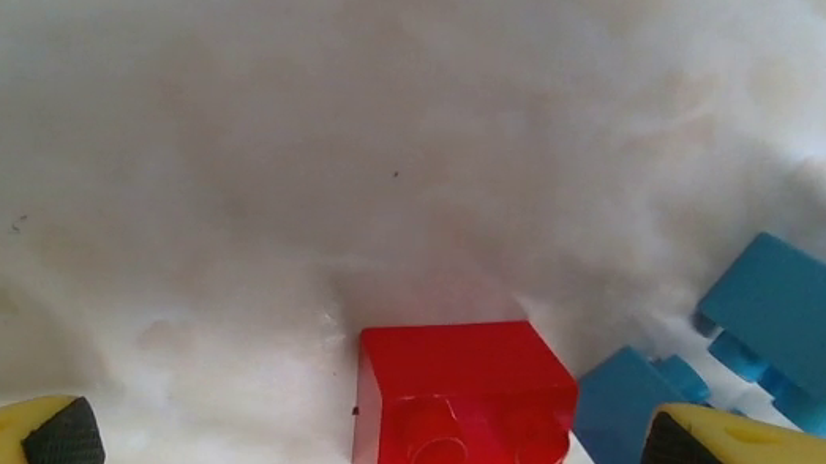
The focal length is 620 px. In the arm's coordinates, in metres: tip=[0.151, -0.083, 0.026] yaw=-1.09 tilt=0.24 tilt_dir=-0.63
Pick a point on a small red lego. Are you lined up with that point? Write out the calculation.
Small red lego: pixel (460, 444)
Spot straight below the gripper: (367, 423)
Error right in the picture ≈ 0.013 m
Error up in the picture ≈ -0.001 m
Picture right, in the arm's axes = (cos(yaw), sin(yaw)) = (cos(-1.09), sin(-1.09)) = (0.462, -0.887)
Picture up, in the arm's axes = (-sin(yaw), cos(yaw)) = (0.887, 0.462)
Move = error right * picture right + error up * picture up = 0.013 * (0.462, -0.887) + (-0.001) * (0.887, 0.462) = (0.005, -0.012) m
New position = tip + move = (0.151, -0.083) + (0.005, -0.012) = (0.156, -0.095) m
Distance to move = sqrt(0.005^2 + (-0.012)^2) = 0.013 m
Lined up (within 0.02 m)? 0.013 < 0.02, so yes
